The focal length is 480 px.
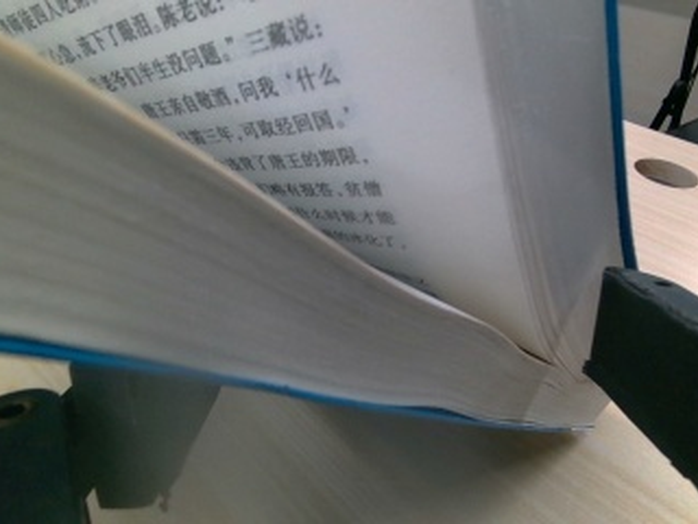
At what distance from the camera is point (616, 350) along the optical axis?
0.287 feet

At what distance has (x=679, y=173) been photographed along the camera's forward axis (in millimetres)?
383

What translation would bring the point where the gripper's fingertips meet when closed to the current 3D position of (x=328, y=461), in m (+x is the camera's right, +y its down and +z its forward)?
(-0.021, 0.073, 0.077)

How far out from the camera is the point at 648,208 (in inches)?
13.34

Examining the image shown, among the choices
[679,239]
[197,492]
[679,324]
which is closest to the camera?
[679,324]

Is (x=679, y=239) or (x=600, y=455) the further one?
(x=679, y=239)

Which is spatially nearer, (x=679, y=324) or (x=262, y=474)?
(x=679, y=324)

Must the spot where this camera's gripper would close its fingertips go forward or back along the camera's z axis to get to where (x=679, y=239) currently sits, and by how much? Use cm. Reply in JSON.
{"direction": "forward", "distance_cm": 19.8}

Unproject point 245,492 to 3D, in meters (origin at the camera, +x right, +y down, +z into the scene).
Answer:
(-0.039, 0.086, 0.179)

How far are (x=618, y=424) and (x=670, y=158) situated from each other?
1.003 ft

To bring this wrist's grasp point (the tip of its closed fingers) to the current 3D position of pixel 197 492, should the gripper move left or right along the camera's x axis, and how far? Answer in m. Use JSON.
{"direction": "left", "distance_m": 0.070}

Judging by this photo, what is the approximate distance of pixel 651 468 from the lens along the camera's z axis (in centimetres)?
18.9

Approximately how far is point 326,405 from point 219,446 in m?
0.05

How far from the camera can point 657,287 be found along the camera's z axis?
0.08 m

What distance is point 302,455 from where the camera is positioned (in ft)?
0.63

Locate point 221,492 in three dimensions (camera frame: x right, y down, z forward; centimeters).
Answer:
(-4.7, 8.6, 17.9)

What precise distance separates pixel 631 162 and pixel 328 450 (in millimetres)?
357

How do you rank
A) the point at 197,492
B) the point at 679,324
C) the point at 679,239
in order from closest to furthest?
the point at 679,324 → the point at 197,492 → the point at 679,239

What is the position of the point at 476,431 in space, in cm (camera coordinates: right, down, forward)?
(5.5, 7.2, 20.0)

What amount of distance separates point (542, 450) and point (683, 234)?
21.5 centimetres

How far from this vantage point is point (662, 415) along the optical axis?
0.249 feet

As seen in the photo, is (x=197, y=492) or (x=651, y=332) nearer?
(x=651, y=332)

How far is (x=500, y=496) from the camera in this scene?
7.05 inches

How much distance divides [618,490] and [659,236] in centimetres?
19.7

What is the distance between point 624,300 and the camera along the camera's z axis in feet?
0.28

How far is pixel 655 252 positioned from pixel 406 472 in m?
0.23

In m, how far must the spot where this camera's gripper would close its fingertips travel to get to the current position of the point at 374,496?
0.11
